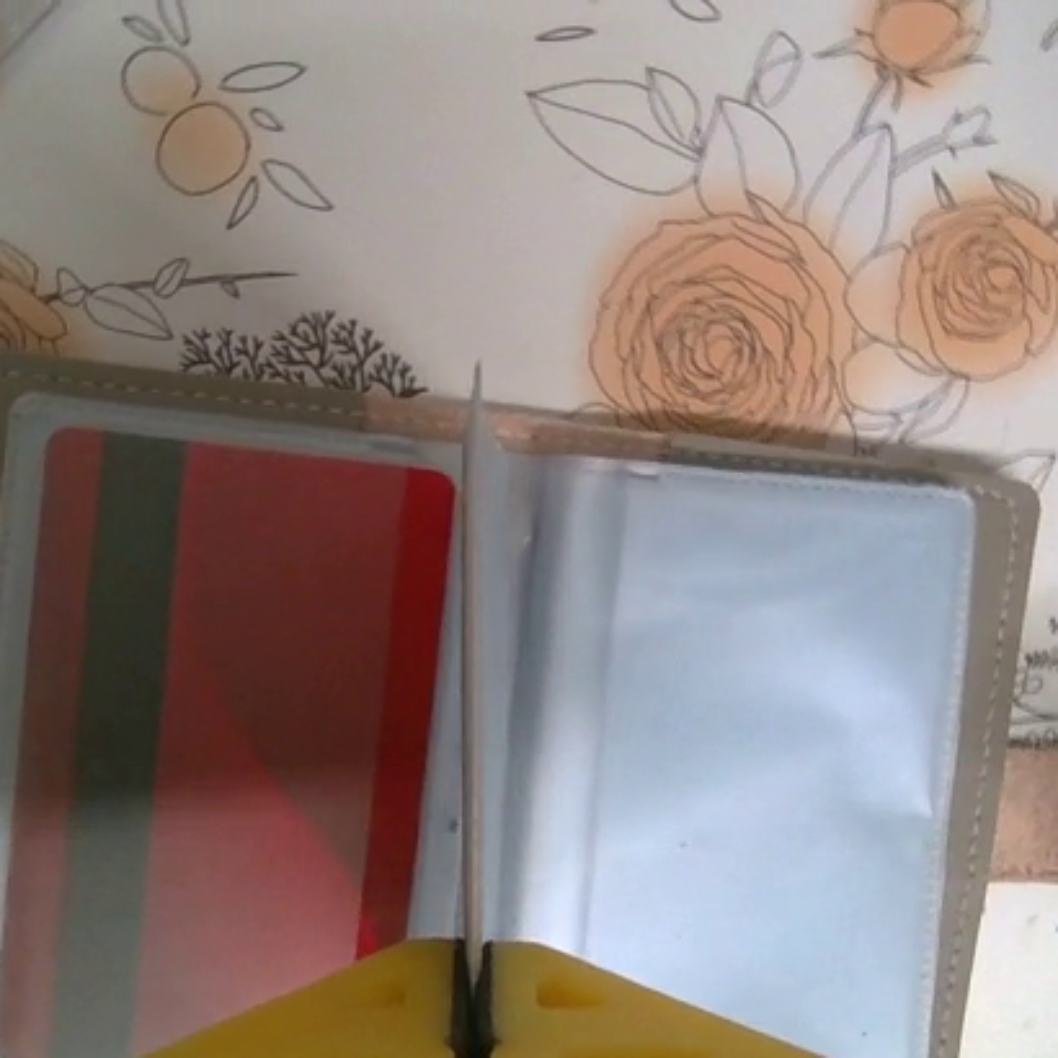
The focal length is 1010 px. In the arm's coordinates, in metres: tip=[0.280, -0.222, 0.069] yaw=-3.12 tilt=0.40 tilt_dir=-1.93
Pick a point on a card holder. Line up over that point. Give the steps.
Card holder: at (780, 775)
Spot straight below the gripper: (418, 841)
Gap right in the image ≈ 0.051 m
Gap up in the image ≈ 0.007 m
Image right, in the arm's axes = (cos(yaw), sin(yaw)) = (cos(-3.12), sin(-3.12)) = (-1.000, -0.022)
Image up, in the arm's axes = (-sin(yaw), cos(yaw)) = (0.022, -1.000)
Move = gap right * image right + gap up * image up = 0.051 * (-1.000, -0.022) + 0.007 * (0.022, -1.000) = (-0.051, -0.008) m
Goal = tip + move = (0.280, -0.222) + (-0.051, -0.008) = (0.229, -0.230) m
Length of the move = sqrt((-0.051)^2 + (-0.008)^2) = 0.052 m
Lined up to begin with (within 0.02 m)? 0.052 >= 0.02, so no
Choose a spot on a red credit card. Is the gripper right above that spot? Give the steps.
Red credit card: at (238, 749)
Spot straight below the gripper: (418, 841)
Gap right in the image ≈ -0.024 m
Gap up in the image ≈ 0.015 m
Image right, in the arm's axes = (cos(yaw), sin(yaw)) = (cos(-3.12), sin(-3.12)) = (-1.000, -0.022)
Image up, in the arm's axes = (-sin(yaw), cos(yaw)) = (0.022, -1.000)
Move = gap right * image right + gap up * image up = -0.024 * (-1.000, -0.022) + 0.015 * (0.022, -1.000) = (0.024, -0.014) m
Goal = tip + move = (0.280, -0.222) + (0.024, -0.014) = (0.304, -0.236) m
Length of the move = sqrt(0.024^2 + (-0.014)^2) = 0.028 m
Lined up (within 0.02 m)? 0.028 >= 0.02, so no
